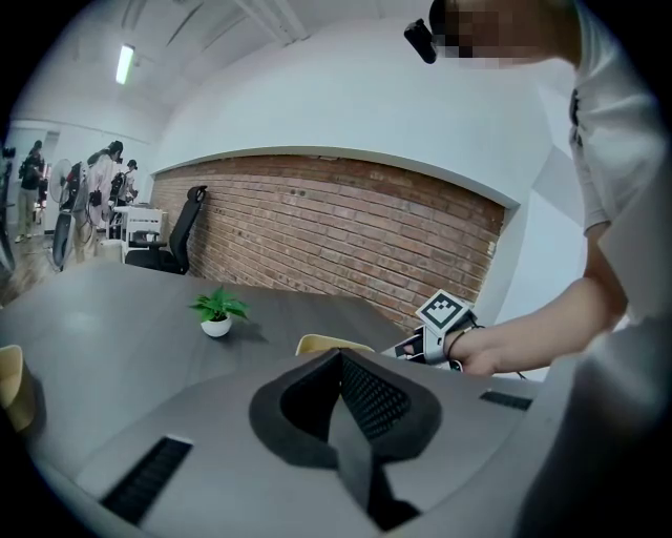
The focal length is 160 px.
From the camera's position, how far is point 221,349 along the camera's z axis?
244 millimetres

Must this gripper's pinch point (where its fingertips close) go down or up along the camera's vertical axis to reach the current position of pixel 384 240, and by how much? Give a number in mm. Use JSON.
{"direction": "up", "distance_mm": 201}

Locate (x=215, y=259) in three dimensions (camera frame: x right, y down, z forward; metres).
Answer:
(-1.052, -0.099, 1.195)

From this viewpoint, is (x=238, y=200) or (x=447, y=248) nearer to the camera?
(x=447, y=248)

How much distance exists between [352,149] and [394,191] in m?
0.28

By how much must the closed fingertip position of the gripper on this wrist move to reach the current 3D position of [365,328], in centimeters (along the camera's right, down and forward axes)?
(9.3, 14.0, 39.3)

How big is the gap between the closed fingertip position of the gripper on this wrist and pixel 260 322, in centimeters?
33.8

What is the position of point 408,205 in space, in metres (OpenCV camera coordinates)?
(0.352, -0.312, 0.689)

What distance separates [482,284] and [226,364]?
38.63 inches

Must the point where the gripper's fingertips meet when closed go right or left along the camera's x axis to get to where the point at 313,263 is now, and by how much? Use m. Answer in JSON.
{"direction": "left", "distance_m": 0.133}

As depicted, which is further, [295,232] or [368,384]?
[295,232]

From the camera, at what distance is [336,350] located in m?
0.10

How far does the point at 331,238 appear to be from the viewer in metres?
0.83

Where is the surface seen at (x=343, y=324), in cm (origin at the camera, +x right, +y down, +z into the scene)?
(2.6, 17.4, 49.3)

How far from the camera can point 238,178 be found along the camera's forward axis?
103.7cm

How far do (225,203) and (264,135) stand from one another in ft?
2.13

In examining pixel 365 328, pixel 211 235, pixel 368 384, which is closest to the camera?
pixel 368 384

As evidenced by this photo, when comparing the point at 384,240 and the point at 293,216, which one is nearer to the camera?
the point at 384,240

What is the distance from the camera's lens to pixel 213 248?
119.6 centimetres

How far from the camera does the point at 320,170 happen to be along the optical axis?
81.6 centimetres

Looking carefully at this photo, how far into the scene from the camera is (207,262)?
4.103 ft

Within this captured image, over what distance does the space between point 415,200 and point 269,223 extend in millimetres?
862

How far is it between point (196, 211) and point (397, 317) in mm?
1665

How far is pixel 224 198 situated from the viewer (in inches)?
43.69

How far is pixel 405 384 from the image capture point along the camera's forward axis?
6.1cm

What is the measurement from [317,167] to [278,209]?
1.145ft

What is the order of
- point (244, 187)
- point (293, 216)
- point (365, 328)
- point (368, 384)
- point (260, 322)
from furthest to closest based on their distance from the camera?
point (244, 187) > point (293, 216) > point (365, 328) > point (260, 322) > point (368, 384)
